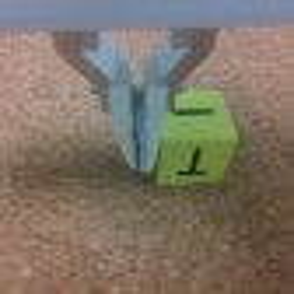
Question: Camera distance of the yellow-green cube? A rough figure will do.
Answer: around 177 mm

